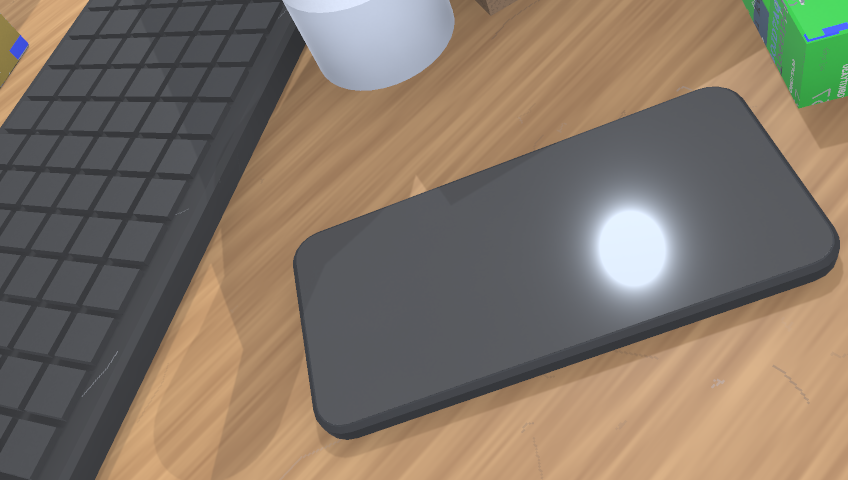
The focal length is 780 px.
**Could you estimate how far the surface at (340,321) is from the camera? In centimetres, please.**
24.0 cm, roughly.

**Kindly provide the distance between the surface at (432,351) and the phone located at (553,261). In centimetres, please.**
The distance is about 4.4 cm.

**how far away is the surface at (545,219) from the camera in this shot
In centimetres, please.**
Approximately 23.9 cm.

